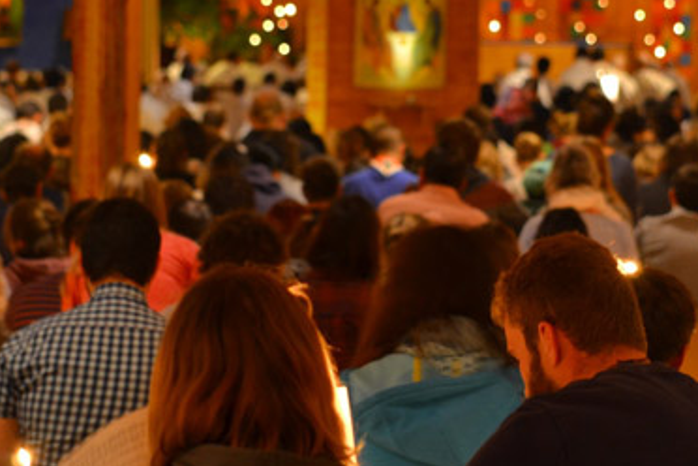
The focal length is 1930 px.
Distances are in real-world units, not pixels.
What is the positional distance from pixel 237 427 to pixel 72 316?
2322 millimetres

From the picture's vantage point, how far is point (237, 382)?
2.64 meters

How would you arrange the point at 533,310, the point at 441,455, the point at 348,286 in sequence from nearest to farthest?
the point at 533,310 < the point at 441,455 < the point at 348,286

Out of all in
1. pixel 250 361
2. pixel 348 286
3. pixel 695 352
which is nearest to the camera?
pixel 250 361

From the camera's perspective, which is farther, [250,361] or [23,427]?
[23,427]

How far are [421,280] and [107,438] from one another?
118 centimetres

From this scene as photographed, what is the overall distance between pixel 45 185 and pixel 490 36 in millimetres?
18429

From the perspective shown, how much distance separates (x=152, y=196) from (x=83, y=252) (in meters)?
2.78

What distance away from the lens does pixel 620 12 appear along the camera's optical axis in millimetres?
29124

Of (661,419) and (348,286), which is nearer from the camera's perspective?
(661,419)

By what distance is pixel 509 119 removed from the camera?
19.4 meters

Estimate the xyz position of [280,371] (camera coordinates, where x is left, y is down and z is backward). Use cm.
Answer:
(9, 19, -265)

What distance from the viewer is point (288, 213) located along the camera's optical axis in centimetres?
882

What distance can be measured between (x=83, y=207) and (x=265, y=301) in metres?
4.74

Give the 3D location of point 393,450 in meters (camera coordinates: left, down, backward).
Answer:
(-0.09, 0.46, -4.07)

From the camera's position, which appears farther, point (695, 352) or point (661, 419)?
point (695, 352)

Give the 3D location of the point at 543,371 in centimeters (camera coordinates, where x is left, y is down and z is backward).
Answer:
(-33, 23, -323)

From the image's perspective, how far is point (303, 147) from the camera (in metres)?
12.8

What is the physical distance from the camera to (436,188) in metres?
8.87

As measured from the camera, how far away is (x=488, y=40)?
27873mm

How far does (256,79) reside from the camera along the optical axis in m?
25.6

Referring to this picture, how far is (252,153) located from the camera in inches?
432

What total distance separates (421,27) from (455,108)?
2.94 feet
